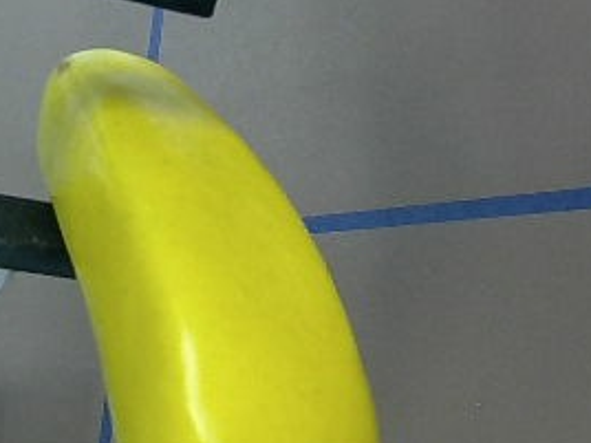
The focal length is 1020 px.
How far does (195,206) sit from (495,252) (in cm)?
35.2

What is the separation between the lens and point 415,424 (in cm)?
50.3

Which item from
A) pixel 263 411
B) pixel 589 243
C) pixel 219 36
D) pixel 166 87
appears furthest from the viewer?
pixel 219 36

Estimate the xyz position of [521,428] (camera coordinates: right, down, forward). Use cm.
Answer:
(10.0, 9.3, 47.1)

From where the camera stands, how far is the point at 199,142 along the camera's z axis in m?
0.182

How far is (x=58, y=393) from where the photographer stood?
66.5 centimetres

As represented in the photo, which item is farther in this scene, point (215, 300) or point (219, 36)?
point (219, 36)

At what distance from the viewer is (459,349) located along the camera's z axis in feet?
1.635

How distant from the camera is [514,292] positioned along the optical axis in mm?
489

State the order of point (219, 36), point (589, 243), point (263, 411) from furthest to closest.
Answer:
point (219, 36)
point (589, 243)
point (263, 411)

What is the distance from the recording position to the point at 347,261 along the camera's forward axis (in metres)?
0.551

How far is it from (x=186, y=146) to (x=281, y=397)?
2.08 inches

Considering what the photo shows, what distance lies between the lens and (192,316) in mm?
151

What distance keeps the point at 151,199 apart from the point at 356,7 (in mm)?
443

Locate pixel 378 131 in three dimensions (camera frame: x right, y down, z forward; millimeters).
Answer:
(44, -49, 560)

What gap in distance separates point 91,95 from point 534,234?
333mm

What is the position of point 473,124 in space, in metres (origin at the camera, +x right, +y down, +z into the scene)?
(0.088, -0.049, 0.525)

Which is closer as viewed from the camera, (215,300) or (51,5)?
(215,300)

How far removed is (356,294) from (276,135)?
0.116 m

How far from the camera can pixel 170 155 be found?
176mm

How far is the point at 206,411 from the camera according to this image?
14.3 centimetres

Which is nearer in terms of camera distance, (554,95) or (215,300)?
(215,300)

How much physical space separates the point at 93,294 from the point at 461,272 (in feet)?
1.162
